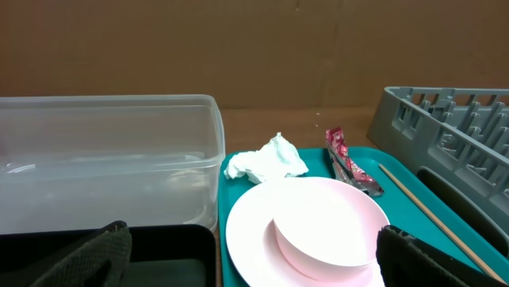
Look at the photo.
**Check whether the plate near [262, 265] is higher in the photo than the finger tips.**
no

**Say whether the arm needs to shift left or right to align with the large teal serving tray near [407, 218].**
right

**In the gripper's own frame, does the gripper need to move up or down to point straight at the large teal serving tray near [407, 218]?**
down

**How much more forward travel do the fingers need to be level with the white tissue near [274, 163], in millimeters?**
271mm

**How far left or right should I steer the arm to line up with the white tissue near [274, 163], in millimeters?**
right 29mm

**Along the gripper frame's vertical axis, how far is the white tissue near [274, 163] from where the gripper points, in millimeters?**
down 127mm

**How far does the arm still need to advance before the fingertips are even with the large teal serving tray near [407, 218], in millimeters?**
191mm

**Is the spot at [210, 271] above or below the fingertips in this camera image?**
below

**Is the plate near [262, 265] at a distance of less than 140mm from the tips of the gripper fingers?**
no

